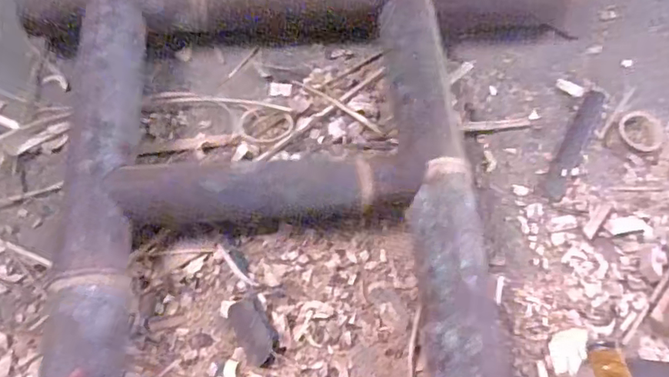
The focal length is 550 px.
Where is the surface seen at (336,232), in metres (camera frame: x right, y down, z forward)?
(0.001, 0.047, 0.579)

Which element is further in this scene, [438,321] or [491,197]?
[491,197]

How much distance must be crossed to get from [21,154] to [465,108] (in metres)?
0.501

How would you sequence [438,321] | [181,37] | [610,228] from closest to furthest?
[438,321], [610,228], [181,37]

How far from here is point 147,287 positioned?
527mm

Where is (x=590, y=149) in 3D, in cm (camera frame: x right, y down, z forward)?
(29.2, -4.4, 64.7)

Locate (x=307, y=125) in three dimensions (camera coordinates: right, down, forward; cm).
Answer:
(-3.2, -7.1, 62.5)

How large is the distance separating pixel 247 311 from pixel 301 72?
29.0 cm

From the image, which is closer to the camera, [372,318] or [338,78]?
[372,318]

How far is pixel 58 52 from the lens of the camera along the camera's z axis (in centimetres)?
64.8

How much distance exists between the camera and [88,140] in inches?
20.06

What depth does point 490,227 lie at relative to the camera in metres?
0.594

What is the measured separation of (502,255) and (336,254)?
0.571 feet

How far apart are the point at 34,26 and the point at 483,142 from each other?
1.759 feet

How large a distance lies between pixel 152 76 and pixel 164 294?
0.261m

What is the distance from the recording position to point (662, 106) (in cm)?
68.7

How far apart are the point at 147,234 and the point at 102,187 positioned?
2.43 inches

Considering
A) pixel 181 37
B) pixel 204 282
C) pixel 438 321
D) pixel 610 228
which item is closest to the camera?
pixel 438 321

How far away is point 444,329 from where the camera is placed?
469 mm

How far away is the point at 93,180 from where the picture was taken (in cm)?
49.2

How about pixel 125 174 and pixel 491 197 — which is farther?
pixel 491 197

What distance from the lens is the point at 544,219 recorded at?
0.604 m

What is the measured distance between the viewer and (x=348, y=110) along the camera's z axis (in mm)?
631
